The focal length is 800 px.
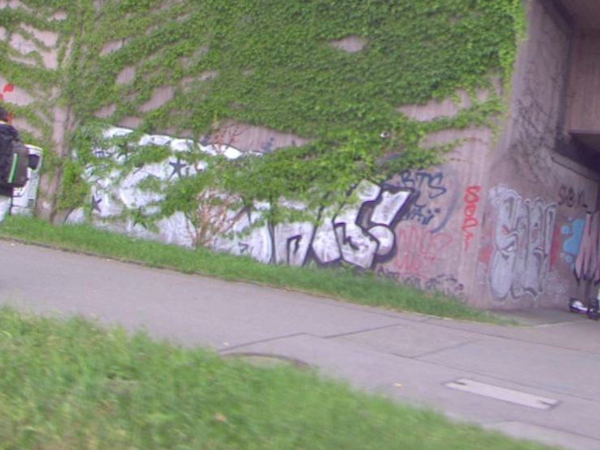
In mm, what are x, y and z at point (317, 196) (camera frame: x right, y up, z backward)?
(319, 478, -14101)

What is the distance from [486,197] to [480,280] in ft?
4.21

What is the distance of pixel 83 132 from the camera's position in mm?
17174

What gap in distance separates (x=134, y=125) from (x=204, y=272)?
17.0 ft

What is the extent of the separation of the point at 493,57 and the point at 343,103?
277 centimetres

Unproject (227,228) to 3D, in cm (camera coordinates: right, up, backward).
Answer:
(-133, -5, -1525)

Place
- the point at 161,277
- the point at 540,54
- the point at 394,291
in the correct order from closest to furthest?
the point at 161,277 → the point at 394,291 → the point at 540,54

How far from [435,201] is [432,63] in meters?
2.17

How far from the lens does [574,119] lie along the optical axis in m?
15.3

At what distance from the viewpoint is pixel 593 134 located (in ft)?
49.9

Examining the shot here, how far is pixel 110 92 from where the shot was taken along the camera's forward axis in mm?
16870

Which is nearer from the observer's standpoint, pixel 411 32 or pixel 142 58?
pixel 411 32

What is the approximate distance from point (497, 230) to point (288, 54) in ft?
16.0

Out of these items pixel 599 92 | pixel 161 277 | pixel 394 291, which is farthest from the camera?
pixel 599 92

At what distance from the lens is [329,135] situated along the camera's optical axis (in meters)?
14.0

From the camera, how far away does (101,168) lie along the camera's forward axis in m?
16.9

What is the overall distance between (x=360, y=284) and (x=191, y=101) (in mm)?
5289

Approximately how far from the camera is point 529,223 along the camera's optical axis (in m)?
14.1

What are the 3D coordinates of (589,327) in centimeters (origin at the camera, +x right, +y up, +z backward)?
(478, -163, -1289)

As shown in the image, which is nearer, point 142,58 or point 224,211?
point 224,211

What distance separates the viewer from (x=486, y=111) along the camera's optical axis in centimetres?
1243

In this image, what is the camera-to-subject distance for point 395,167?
13235 mm
